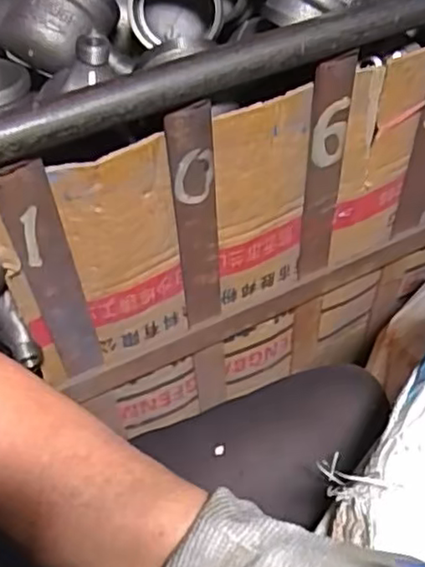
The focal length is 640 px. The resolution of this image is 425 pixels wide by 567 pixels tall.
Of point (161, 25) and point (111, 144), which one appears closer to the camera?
point (111, 144)

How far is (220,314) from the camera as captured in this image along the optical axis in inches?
28.68

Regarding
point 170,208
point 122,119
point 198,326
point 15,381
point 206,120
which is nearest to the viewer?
point 15,381

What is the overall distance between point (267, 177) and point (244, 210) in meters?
0.041

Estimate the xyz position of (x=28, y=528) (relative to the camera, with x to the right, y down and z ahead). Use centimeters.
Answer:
(-8.1, 10.9, 29.7)

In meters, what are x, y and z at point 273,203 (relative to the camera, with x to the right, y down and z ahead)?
(0.063, -0.080, 0.638)

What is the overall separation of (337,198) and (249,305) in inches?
6.39

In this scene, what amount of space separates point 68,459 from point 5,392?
1.89 inches

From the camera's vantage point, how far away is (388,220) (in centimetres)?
76.1

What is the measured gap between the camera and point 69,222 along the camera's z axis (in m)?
0.536

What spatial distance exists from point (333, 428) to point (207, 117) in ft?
0.888

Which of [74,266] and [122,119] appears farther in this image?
[74,266]

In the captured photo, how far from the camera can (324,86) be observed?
54.8 centimetres

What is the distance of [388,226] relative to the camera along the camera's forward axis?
76.7cm

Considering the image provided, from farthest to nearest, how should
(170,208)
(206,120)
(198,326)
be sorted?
1. (198,326)
2. (170,208)
3. (206,120)

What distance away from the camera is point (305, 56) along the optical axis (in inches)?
19.94

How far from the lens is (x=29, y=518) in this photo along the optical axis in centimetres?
29.6

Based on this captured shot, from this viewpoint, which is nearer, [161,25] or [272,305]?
[161,25]

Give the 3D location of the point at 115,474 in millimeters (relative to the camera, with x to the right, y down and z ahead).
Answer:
(-43, 87, 299)

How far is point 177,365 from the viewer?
0.770 m

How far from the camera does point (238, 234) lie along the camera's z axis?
0.647 meters

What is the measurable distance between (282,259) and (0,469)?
0.464 m

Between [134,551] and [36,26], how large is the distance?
42.4cm
